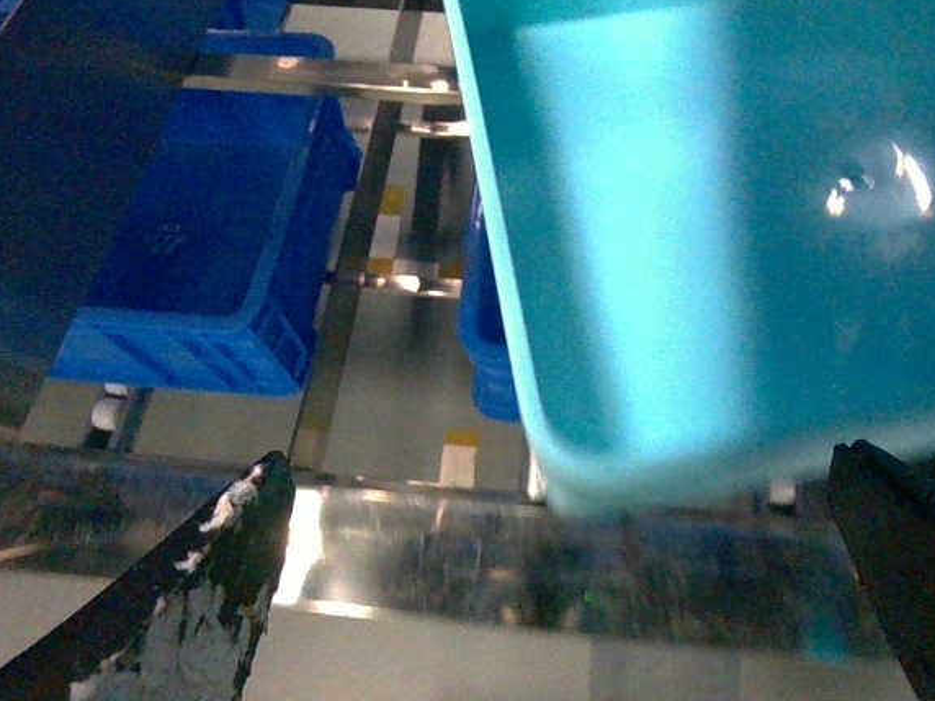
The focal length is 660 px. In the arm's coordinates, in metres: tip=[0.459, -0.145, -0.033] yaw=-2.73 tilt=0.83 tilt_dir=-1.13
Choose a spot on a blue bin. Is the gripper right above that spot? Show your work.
Blue bin: pixel (708, 211)
Spot straight below the gripper: (552, 498)
Error right in the image: about 0.065 m
Error up in the image: about 0.107 m
Image right, in the arm's axes = (cos(yaw), sin(yaw)) = (cos(-2.73), sin(-2.73)) = (-0.916, -0.400)
Image up, in the arm's axes = (-sin(yaw), cos(yaw)) = (0.400, -0.916)
Move = error right * image right + error up * image up = 0.065 * (-0.916, -0.400) + 0.107 * (0.400, -0.916) = (-0.017, -0.124) m
Goal = tip + move = (0.459, -0.145) + (-0.017, -0.124) = (0.442, -0.269) m
Distance to move = sqrt((-0.017)^2 + (-0.124)^2) = 0.125 m
Lined up (within 0.02 m)? 0.125 >= 0.02, so no
